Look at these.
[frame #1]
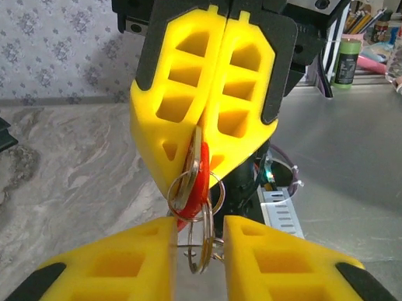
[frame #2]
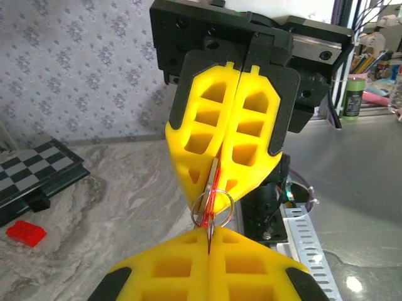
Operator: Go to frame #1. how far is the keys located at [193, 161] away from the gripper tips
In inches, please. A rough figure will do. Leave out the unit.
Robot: 1
